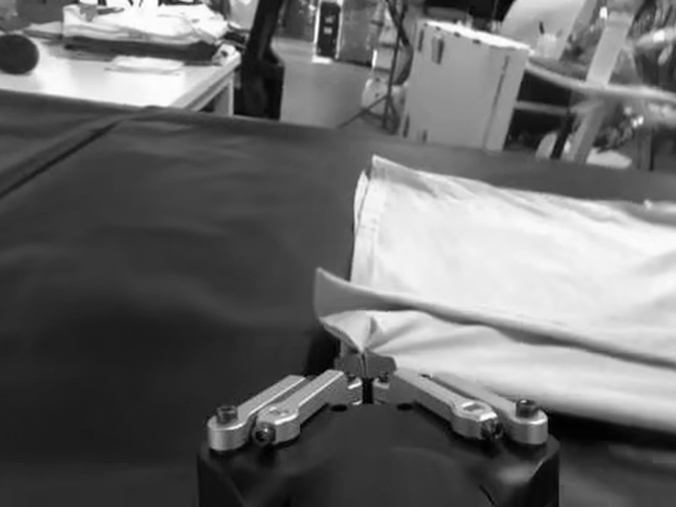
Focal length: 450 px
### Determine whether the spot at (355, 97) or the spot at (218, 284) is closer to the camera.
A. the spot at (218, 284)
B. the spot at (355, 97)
A

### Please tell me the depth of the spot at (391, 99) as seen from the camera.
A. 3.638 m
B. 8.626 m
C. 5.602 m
A

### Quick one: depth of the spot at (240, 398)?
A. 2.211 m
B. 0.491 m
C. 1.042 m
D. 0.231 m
D

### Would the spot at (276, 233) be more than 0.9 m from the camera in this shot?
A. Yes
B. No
B

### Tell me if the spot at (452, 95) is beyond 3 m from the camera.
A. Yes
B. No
B

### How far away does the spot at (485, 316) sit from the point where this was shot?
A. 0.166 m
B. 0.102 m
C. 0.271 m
C

